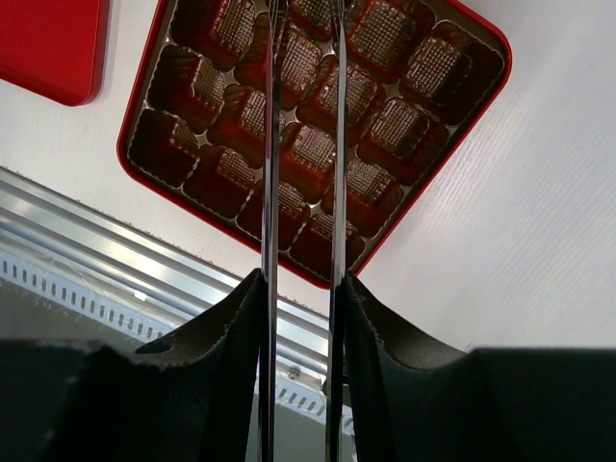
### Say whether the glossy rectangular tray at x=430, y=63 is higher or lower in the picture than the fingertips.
Higher

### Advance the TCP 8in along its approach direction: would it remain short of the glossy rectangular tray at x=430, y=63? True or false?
False

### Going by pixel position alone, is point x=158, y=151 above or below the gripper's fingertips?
Above

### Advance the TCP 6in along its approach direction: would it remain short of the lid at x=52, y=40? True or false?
True

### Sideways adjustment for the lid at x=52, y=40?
Left by 0.190m

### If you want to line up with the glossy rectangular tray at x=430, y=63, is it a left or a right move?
Right

